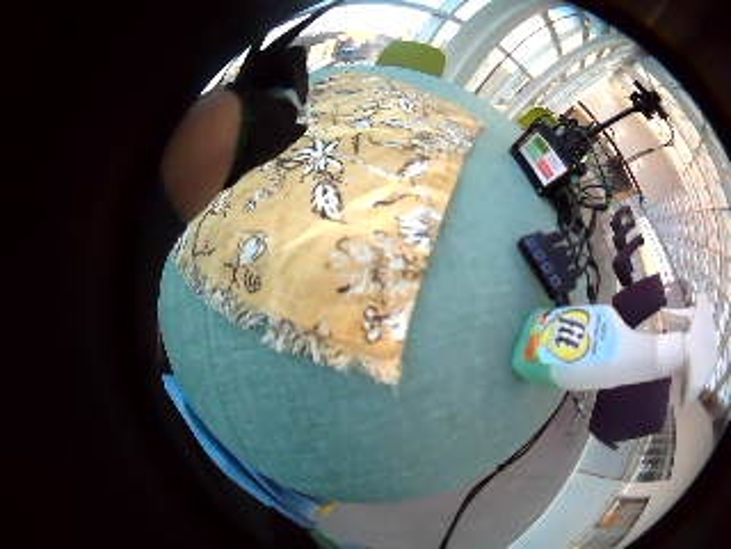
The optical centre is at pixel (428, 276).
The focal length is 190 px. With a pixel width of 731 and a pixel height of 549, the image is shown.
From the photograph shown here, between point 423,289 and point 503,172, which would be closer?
point 423,289

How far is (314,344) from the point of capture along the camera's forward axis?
4.60 inches

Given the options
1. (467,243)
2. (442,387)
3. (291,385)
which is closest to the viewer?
(291,385)

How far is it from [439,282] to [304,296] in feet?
0.385

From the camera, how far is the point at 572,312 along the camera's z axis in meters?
0.151

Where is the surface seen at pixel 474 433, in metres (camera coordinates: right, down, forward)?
(0.046, 0.157, 0.141)

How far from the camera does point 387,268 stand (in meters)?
0.150

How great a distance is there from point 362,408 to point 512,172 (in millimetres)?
418

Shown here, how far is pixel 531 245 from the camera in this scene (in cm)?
21.3

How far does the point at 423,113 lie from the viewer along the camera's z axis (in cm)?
25.2

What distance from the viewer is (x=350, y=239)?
146mm

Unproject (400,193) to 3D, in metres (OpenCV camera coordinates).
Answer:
(-0.028, -0.084, 0.176)

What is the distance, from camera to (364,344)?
13.0 cm

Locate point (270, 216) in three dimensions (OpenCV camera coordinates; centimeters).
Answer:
(-14.8, -5.7, 12.8)

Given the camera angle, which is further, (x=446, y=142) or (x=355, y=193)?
(x=446, y=142)

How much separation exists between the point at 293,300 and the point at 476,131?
1.354 ft

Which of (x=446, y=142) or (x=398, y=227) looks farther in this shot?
(x=446, y=142)

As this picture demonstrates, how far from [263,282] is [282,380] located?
0.080m

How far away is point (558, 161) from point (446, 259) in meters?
0.315

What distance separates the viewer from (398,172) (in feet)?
0.603

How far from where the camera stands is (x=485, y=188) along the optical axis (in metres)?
0.248

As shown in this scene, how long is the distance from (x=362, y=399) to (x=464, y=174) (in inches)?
11.38

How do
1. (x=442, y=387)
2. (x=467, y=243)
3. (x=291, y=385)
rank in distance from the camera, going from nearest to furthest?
(x=291, y=385) < (x=442, y=387) < (x=467, y=243)
